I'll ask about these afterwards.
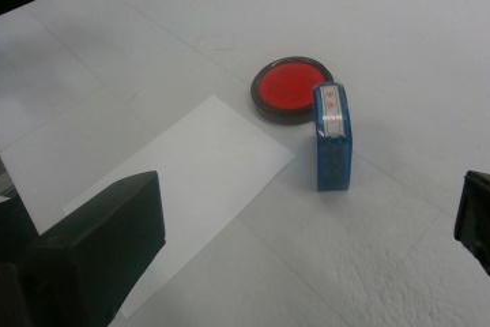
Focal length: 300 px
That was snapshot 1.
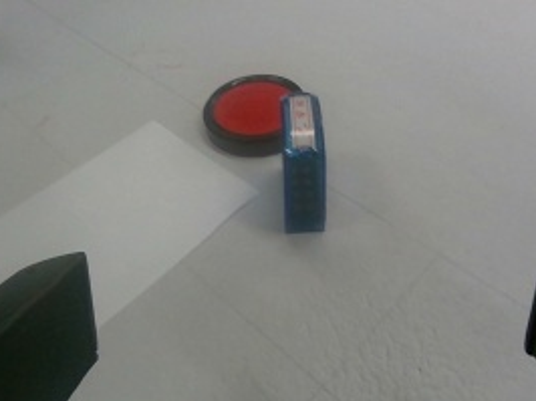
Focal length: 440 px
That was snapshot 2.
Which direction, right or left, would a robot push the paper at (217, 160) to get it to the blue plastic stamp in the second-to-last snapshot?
Right.

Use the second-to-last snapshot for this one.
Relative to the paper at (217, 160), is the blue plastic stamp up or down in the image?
Up.

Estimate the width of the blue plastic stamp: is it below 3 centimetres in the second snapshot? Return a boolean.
True

